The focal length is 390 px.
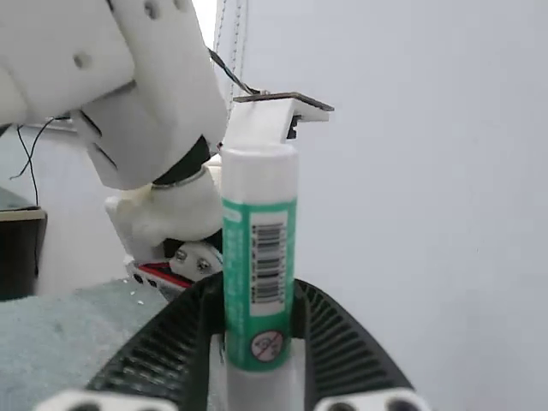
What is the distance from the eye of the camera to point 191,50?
0.373 ft

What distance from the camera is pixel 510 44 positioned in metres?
0.377

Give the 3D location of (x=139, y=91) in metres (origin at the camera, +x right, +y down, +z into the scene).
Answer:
(-0.041, -0.033, 0.110)

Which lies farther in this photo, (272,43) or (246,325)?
(272,43)

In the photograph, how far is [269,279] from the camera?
0.103m

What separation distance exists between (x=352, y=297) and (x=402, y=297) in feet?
0.223

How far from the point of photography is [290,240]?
0.101 meters

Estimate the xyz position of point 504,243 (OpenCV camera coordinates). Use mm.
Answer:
(226, 38, 395)

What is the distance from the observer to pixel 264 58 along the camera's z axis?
0.574 meters

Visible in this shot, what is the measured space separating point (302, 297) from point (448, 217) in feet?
1.179

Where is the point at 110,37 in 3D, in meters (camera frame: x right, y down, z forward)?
(-0.043, -0.042, 0.097)

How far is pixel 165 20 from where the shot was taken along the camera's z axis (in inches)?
4.16

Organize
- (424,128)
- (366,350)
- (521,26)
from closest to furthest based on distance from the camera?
(366,350) → (521,26) → (424,128)

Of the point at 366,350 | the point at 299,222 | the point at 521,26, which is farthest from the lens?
the point at 299,222

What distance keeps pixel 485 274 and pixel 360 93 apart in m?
0.252

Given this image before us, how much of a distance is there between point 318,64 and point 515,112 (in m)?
0.247

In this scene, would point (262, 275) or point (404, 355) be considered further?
point (404, 355)

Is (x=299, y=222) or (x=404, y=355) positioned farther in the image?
(x=299, y=222)

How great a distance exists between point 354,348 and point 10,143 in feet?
5.131

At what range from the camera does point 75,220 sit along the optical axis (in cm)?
101.5

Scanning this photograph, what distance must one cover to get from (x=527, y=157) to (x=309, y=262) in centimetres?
29.2

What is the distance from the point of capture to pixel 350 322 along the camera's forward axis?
0.102m

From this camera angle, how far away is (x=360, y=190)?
489 millimetres
